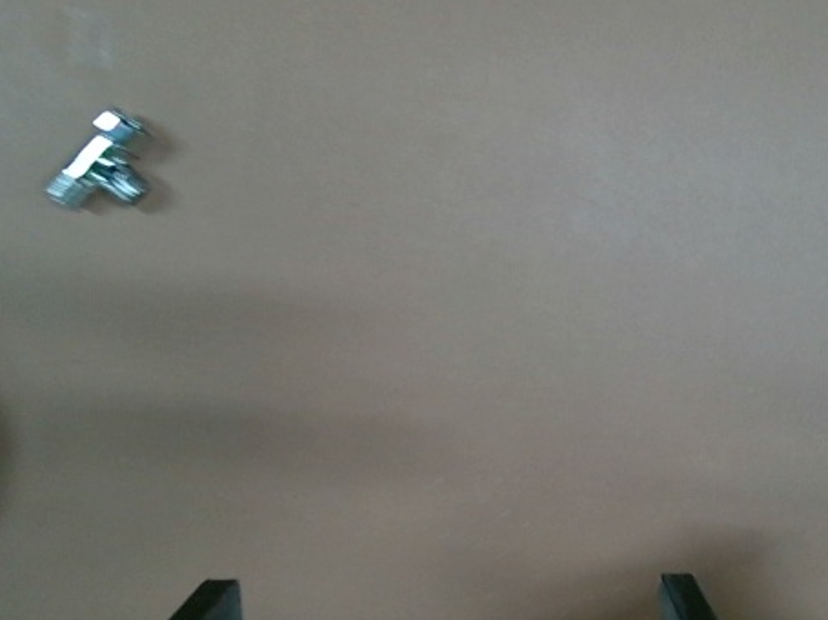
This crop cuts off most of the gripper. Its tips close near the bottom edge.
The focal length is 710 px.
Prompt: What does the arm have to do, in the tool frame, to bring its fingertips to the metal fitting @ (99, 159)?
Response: Left by 20.0cm, then up by 13.2cm, then forward by 21.6cm.

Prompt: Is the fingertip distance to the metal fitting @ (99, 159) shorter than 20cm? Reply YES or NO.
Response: NO.

